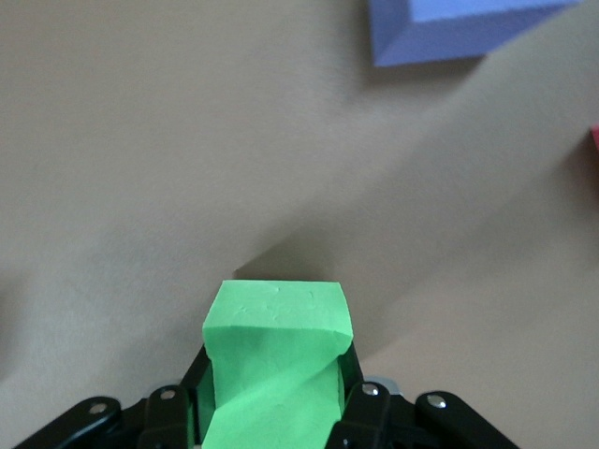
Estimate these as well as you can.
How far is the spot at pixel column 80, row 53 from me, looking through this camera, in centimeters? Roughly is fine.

18

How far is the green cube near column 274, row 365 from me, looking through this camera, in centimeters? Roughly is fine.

14

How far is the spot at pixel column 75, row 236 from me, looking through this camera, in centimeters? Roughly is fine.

20

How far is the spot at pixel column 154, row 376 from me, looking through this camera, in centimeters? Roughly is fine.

21

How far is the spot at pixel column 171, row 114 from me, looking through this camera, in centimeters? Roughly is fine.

19

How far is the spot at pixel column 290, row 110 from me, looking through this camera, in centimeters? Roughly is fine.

19

